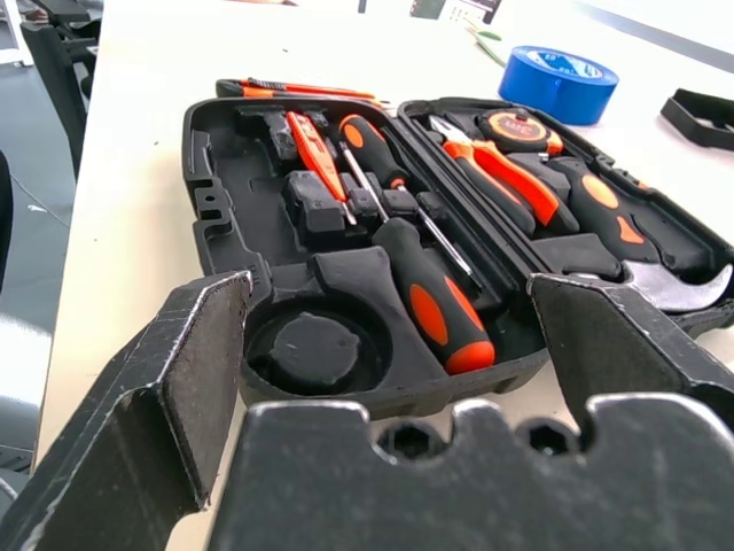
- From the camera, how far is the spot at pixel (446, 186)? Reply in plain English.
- Its depth is about 26.4 cm.
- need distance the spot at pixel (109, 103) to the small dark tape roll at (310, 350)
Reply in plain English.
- Looks like 28.3 cm.
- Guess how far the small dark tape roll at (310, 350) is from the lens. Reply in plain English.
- The depth is 17.2 cm.
